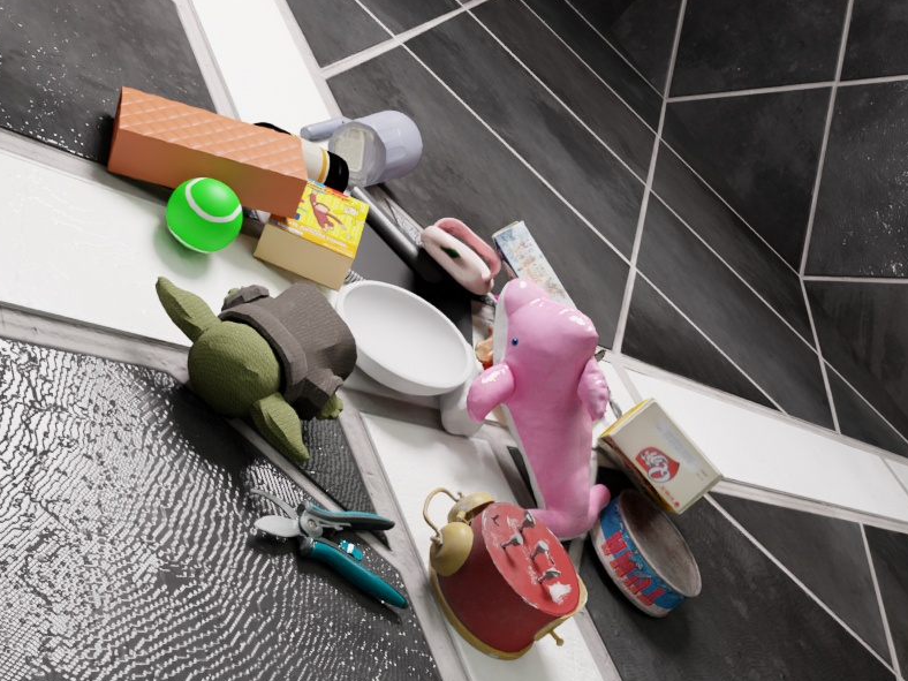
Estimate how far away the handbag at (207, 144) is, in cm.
99.7
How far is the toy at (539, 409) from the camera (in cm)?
103.3
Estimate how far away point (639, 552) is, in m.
1.083
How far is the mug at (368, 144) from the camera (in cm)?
129.1
